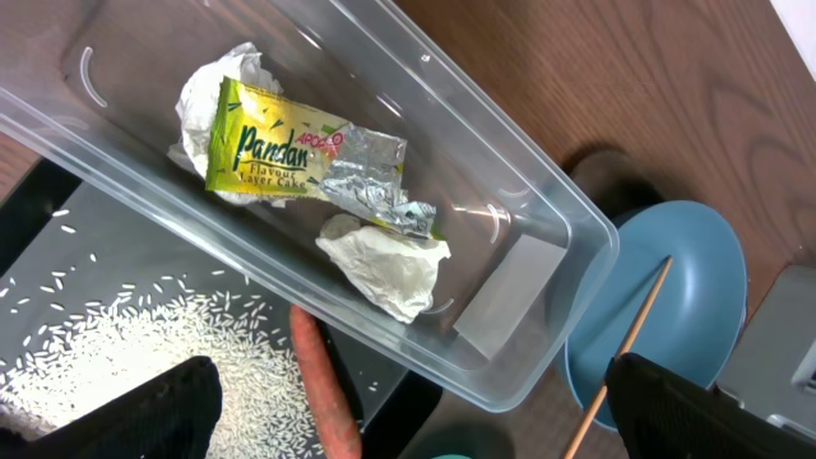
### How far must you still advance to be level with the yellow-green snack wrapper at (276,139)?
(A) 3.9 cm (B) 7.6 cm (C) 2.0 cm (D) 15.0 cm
D

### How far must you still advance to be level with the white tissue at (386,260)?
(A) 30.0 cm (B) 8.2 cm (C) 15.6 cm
C

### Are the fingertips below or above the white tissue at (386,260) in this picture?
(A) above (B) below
B

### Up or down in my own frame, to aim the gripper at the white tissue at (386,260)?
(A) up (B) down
B

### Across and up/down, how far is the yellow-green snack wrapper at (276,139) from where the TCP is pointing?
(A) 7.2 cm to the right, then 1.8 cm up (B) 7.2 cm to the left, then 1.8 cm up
B

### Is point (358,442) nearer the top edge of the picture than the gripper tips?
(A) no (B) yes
A

